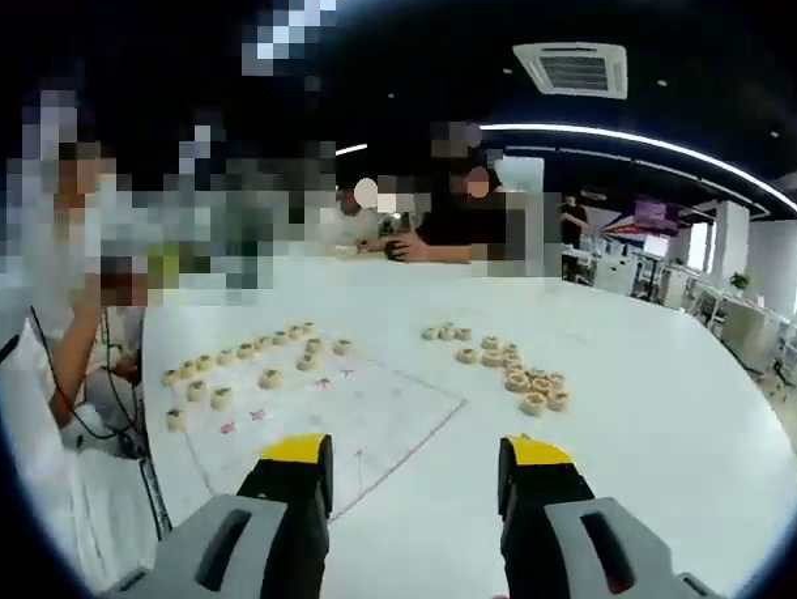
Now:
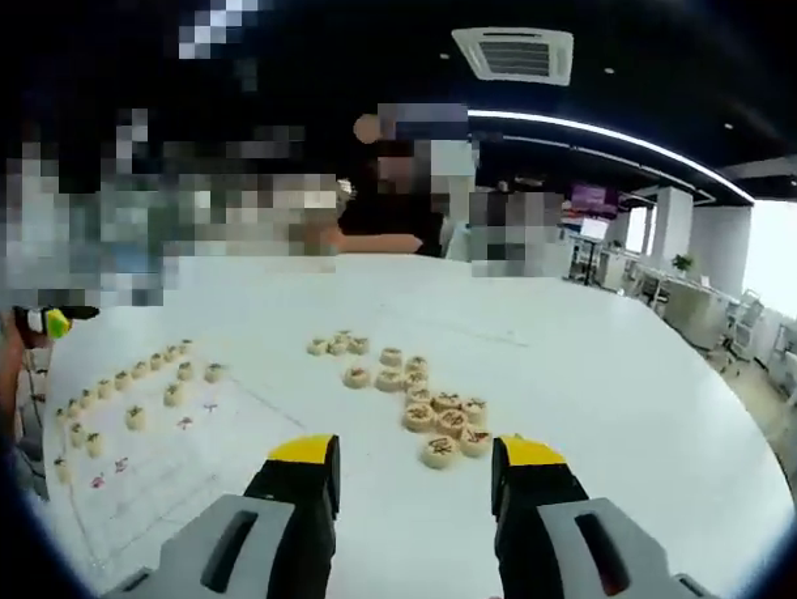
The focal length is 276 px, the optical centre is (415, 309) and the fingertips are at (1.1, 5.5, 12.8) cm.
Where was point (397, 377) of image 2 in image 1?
[498, 356]
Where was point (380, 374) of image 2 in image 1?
[485, 354]
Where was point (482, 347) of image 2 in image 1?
[559, 341]
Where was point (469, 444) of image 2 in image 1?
[554, 400]
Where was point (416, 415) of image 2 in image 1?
[515, 379]
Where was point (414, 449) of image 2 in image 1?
[515, 402]
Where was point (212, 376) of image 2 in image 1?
[342, 349]
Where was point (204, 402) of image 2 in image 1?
[340, 367]
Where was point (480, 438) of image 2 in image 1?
[560, 397]
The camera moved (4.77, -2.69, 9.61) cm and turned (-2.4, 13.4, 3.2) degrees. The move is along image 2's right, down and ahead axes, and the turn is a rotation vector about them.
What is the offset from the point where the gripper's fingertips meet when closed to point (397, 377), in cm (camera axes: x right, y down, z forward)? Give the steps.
Match in image 1: (498, 356)
Lens distortion: small
Without the rotation = (498, 356) rotated by (2.4, -13.4, -3.2) degrees = (433, 340)
Disparity in y = 340 - 377 = -37 px
Pixels from centre = 340 - 309 = 31 px
Depth = (focal length · move down - pixels from centre · move ahead) / disparity = (276 · (-2.69) - 31 · 9.61) / (-37) = (-742.44 - 297.91) / (-37) = -1040.35 / (-37) = 28.1 cm
Right of the camera ≈ -1.8 cm
Down from the camera ≈ 7.1 cm
From the fingertips = (right, down, depth) - fingertips = (-1.8, 7.1, 28.1) - (1.1, 5.5, 12.8) = (-2.9, 1.6, 15.3) cm
Would closing now pinch that exact spot? no
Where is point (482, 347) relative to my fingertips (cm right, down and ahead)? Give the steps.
Match in image 1: (559, 341)
Lens distortion: too large to triangulate
Depth ≈ 38.3 cm
Right of the camera ≈ 9.6 cm
Down from the camera ≈ 5.4 cm
From the fingertips = (right, down, depth) - fingertips = (9.6, 5.4, 38.3) - (1.1, 5.5, 12.8) = (8.5, -0.1, 25.5) cm
Would closing now pinch that exact spot? no
